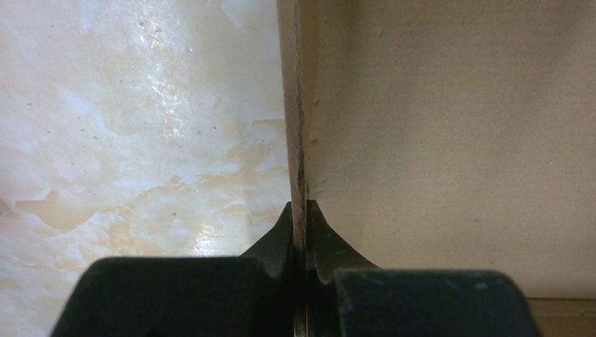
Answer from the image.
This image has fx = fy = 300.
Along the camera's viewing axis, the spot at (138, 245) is 192 mm out.
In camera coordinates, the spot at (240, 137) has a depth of 147 mm.
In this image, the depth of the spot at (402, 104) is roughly 132 mm.
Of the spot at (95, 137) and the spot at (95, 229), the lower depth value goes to the spot at (95, 137).
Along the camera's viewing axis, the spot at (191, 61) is 126 mm out.
